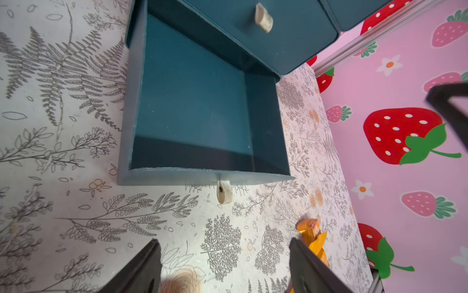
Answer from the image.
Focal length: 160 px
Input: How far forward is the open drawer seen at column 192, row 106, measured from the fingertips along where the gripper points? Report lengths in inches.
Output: 5.3 inches
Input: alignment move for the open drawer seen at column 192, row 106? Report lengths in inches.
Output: left: 1.7 inches and up: 1.8 inches
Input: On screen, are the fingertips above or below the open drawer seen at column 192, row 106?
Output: below
